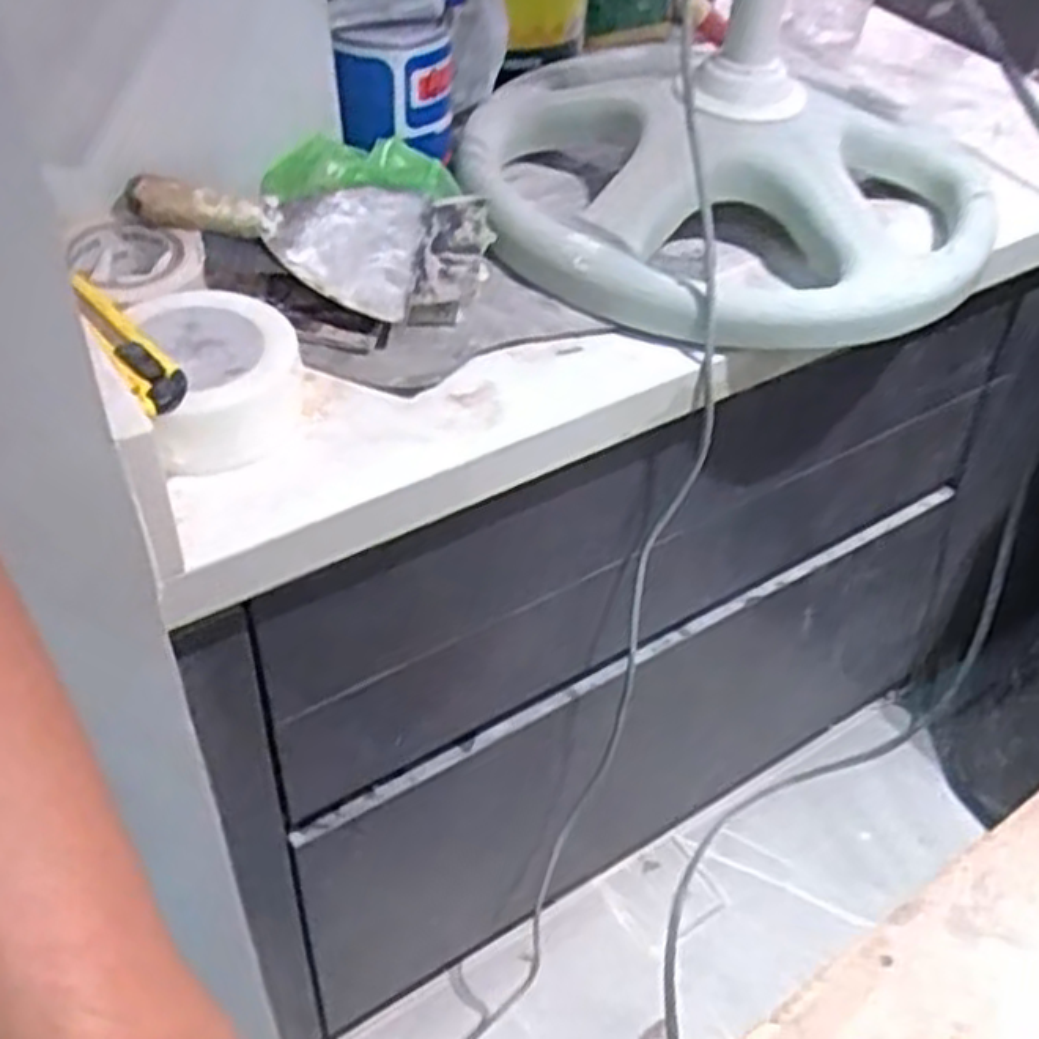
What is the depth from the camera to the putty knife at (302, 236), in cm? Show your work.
Opposite edges: (126, 201), (417, 260)
True size parallel to the image plane: about 20.0 cm
Size in pixels = sqrt((417 - 126)^2 + (260 - 201)^2) = 297 px
Focal length: about 1110 px
Distance = focal length * true size / size in pixels = 1110 * 20.0 / 297 = 74.7 cm
